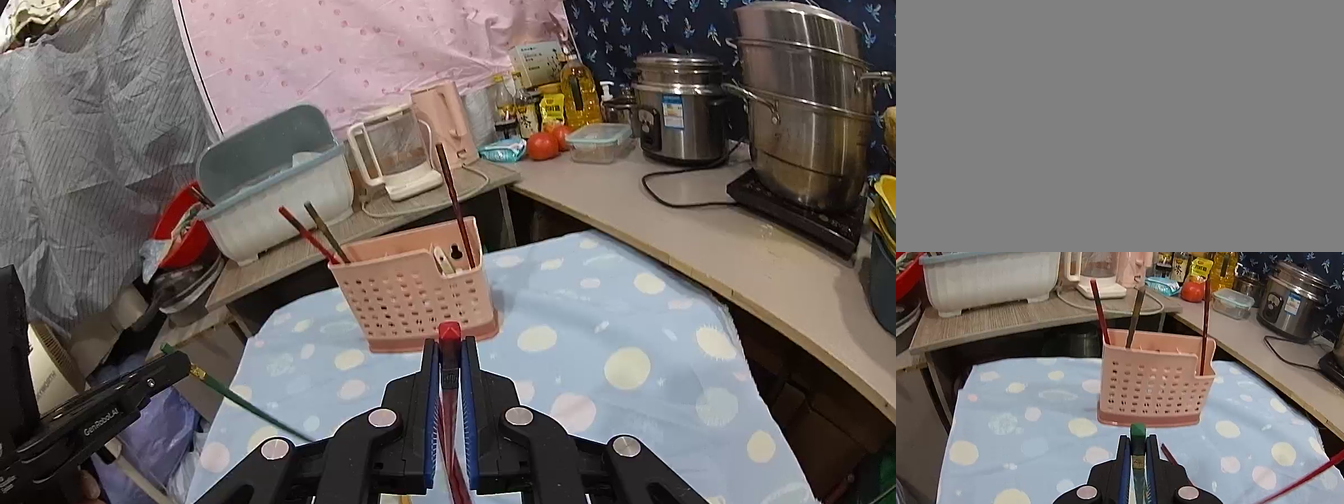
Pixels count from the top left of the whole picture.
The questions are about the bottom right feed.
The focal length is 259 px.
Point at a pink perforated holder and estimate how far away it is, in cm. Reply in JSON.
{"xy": [1154, 388], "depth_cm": 39.7}
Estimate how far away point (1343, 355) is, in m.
0.60
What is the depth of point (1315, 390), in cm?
56.9
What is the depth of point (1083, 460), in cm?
35.6
